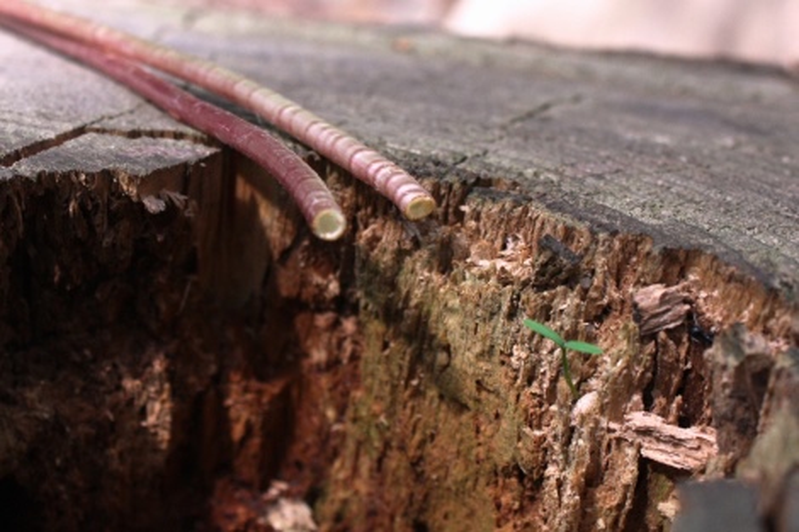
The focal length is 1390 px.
Give the depth of point (402, 345) relative to the camera. [meters] Reply in plain English.
I'd estimate 0.331 meters.
Which has the lower depth value, the dry wood shard near (668, 441) or point (272, 400)? Reply in plain English.
It looks like the dry wood shard near (668, 441) is nearer.
Depth of point (138, 296) from the viewer in meters? Reply in plain English.
Around 0.328 meters.
Checking: how far is point (555, 427) from my camera right now in meters? Reply in plain English.
Maybe 0.303 meters.
What is the distance between the dry wood shard near (668, 441) and point (272, 400), measured point to point in meters? Reply in plain English.
Close to 0.113 meters.
I want to know how far point (402, 345) is from point (138, 296). [meters] Reply in plain English.
It's about 0.063 meters.
